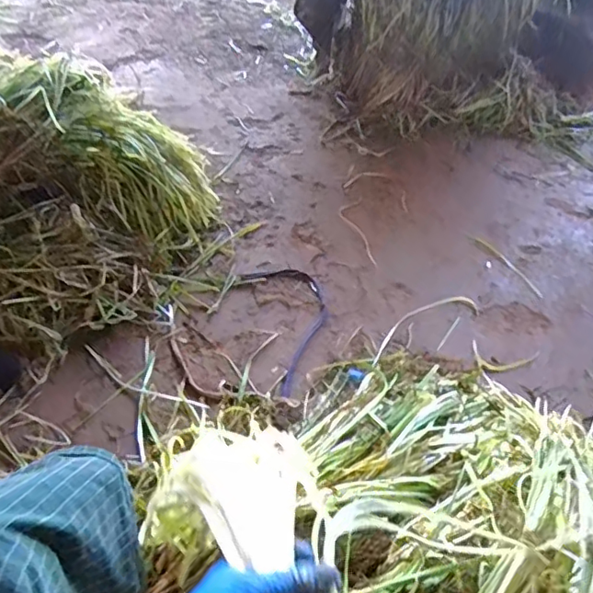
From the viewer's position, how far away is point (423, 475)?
2.308 ft

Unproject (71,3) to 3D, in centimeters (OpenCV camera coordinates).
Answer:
(-89.5, -116.4, 230.6)

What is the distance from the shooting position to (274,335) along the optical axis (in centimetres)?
108.3

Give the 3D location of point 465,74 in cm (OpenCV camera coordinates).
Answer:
(48.7, -63.8, 167.2)

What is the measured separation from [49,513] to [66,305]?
691 millimetres

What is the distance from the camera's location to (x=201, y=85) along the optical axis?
5.929ft

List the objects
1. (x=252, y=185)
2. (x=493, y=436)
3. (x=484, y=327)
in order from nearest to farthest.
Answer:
(x=493, y=436)
(x=484, y=327)
(x=252, y=185)

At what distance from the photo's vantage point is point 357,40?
68.75 inches

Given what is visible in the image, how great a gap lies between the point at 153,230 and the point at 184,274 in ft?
0.421

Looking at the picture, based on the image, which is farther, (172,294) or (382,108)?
(382,108)

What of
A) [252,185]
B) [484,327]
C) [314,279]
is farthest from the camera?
[252,185]

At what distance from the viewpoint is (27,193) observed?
1047 millimetres

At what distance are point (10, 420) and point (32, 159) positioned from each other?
46.4 centimetres

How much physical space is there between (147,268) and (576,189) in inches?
42.46

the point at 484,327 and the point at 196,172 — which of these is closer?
the point at 484,327

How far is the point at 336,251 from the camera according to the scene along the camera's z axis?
1.282 metres

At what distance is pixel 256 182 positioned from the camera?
4.719 ft

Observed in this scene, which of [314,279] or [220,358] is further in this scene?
[314,279]

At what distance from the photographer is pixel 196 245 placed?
48.65 inches

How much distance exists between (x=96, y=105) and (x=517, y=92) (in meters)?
1.166

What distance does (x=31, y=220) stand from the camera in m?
1.032

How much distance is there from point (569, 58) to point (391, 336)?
1.288 metres

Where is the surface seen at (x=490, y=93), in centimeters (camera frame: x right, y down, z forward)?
(55.4, -57.9, 165.5)
